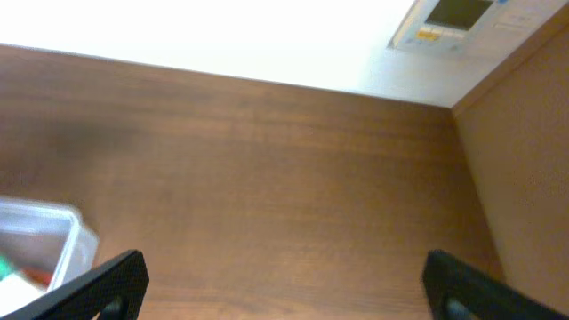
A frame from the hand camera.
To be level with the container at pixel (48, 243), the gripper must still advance 231mm.
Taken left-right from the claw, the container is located 318mm left.
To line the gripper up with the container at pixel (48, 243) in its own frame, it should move 318mm left and 193mm down.
